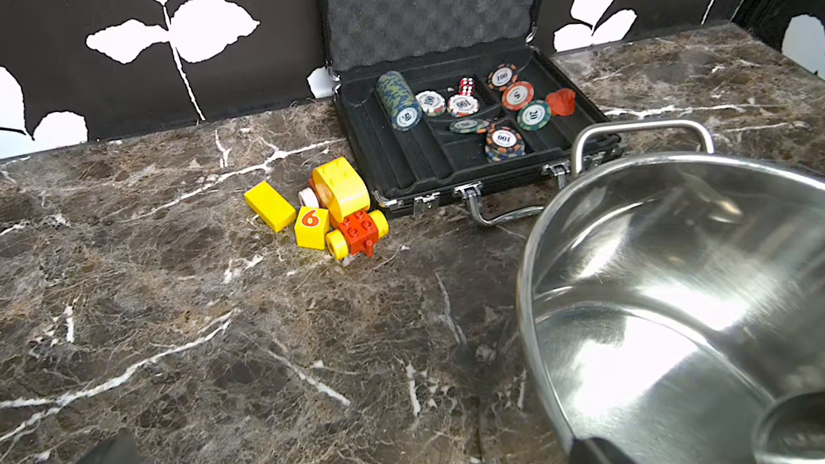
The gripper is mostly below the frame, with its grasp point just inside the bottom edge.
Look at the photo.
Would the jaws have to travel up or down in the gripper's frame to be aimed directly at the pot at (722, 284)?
down
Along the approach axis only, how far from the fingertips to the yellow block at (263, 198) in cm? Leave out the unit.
37.8
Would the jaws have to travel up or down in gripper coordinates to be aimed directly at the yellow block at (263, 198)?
down
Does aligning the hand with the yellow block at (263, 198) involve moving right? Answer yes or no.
no
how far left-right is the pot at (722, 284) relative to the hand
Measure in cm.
28.1 to the right
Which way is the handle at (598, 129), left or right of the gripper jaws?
right
